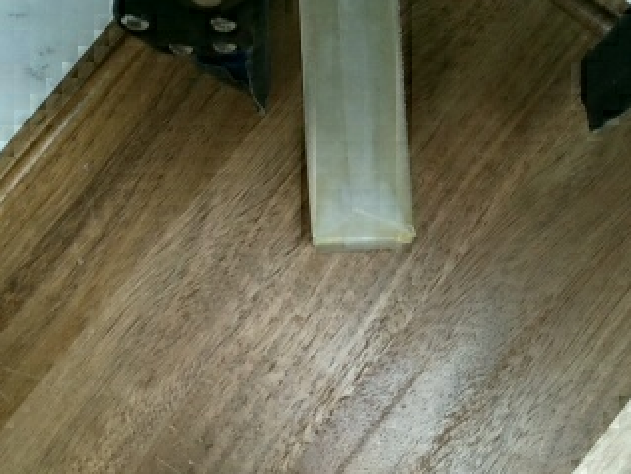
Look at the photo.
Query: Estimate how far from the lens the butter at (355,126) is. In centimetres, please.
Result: I'd estimate 19.6 centimetres.
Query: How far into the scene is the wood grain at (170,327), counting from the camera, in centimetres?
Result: 22.0 centimetres from the camera.
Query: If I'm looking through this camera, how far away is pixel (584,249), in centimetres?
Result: Depth: 21.8 centimetres.
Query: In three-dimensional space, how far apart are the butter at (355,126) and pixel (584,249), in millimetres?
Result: Estimated: 93 millimetres.
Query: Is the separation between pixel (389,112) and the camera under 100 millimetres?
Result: no
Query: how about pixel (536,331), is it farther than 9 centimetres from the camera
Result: yes
